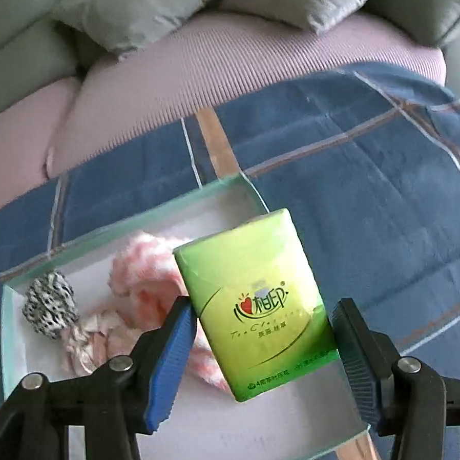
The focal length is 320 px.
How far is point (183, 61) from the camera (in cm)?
51.4
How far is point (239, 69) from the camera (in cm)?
46.7
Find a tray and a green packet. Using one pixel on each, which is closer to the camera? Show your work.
Tray: pixel (217, 442), depth: about 17.9 cm
Green packet: pixel (248, 276), depth: about 10.9 cm
Compare the depths: 10.9 < 17.9
Answer: green packet
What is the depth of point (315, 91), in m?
0.37
